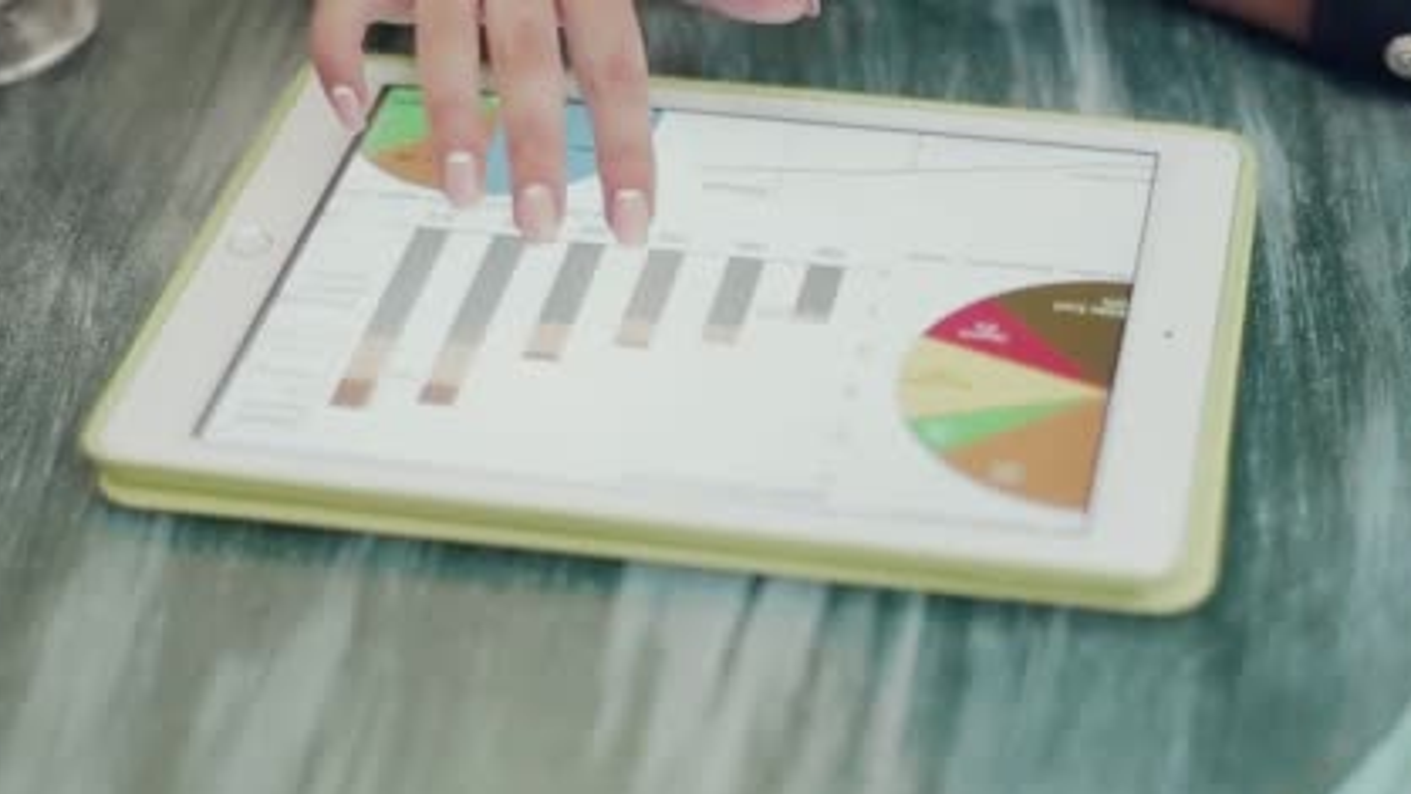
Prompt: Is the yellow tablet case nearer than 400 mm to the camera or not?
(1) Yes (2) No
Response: (2)

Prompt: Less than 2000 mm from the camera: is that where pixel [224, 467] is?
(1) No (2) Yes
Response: (2)

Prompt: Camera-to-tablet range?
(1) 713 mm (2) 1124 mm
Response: (1)

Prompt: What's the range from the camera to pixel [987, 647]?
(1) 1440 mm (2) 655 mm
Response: (2)

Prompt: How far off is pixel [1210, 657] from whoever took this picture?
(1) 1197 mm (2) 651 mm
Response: (2)

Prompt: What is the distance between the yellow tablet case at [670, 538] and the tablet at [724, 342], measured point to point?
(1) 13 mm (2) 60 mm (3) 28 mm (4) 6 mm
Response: (2)

